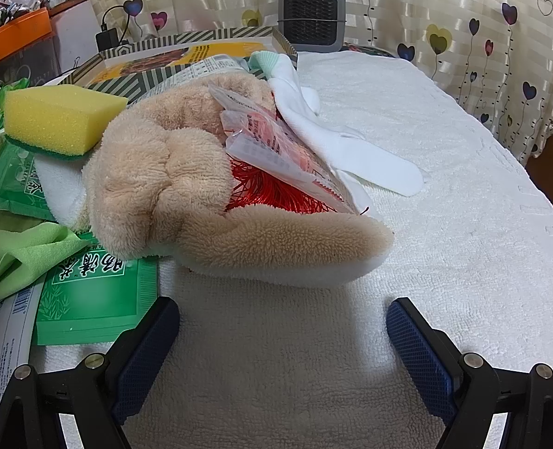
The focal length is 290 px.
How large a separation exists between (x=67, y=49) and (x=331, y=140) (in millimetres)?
807

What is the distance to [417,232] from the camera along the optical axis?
146mm

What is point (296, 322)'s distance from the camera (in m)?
0.112

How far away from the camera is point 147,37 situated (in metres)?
0.502

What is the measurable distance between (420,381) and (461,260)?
0.083 meters

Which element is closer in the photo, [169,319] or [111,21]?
[169,319]

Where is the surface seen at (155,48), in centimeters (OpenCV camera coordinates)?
(-22.0, -31.7, 40.8)

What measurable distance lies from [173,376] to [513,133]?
0.958 metres

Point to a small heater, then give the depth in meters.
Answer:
(311, 15), 0.391 meters

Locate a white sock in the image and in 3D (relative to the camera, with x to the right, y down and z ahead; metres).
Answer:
(355,150), at (0.048, -0.045, 0.163)

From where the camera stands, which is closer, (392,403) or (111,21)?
(392,403)

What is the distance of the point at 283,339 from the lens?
0.107 meters

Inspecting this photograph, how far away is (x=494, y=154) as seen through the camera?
8.36 inches

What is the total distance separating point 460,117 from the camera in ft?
0.865

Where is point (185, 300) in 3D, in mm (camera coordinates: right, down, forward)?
(-40, 34, 118)

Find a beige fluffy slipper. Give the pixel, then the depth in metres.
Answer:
(199,191), 0.095 metres

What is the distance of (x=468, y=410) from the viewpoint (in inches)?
1.82

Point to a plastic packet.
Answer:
[273, 141]

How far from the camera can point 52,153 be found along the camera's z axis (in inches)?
4.65

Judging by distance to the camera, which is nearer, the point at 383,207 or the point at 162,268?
the point at 162,268

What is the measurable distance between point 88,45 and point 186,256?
2.575 feet
